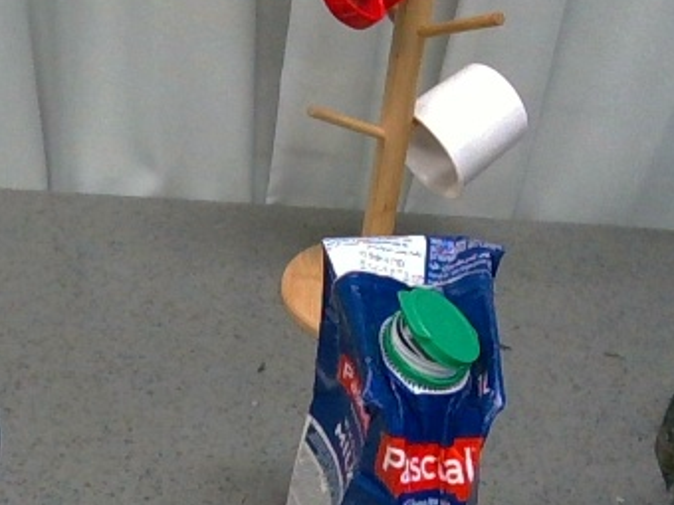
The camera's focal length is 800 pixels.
depth from camera for the cup at (x=472, y=115) Answer: The cup at (x=472, y=115) sits about 51.3 cm away.
check: width of the cup at (x=472, y=115) < 20 cm? Answer: yes
